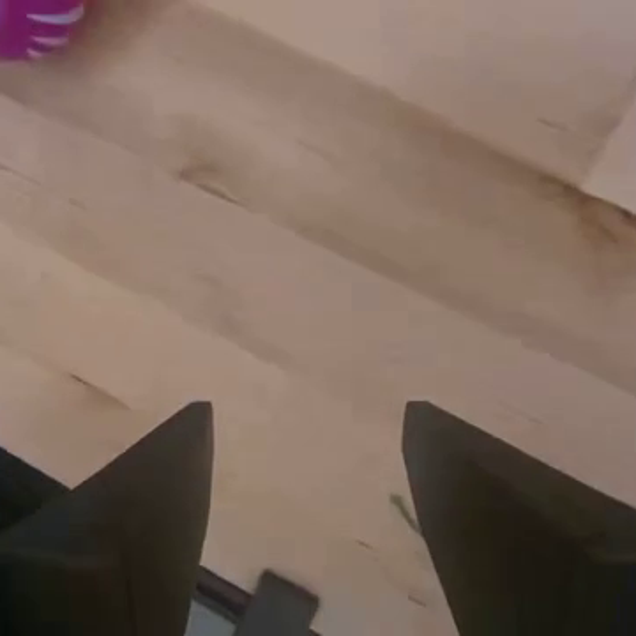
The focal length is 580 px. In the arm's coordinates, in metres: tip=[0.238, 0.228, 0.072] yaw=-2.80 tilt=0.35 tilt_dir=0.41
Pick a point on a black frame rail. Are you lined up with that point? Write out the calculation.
Black frame rail: pixel (25, 481)
Spot straight below the gripper: (386, 289)
Gap right in the picture ≈ -0.154 m
Gap up in the picture ≈ -0.109 m
Picture right, in the arm's axes = (cos(yaw), sin(yaw)) = (cos(-2.80), sin(-2.80)) = (-0.942, -0.335)
Picture up, in the arm's axes = (-sin(yaw), cos(yaw)) = (0.335, -0.942)
Move = gap right · picture right + gap up · picture up = -0.154 · (-0.942, -0.335) + (-0.109) · (0.335, -0.942) = (0.109, 0.154) m
Target = tip + move = (0.238, 0.228) + (0.109, 0.154) = (0.347, 0.382) m
Distance to move = √(0.109² + 0.154²) = 0.189 m
Lined up (within 0.02 m)? 0.189 ≥ 0.02, so no
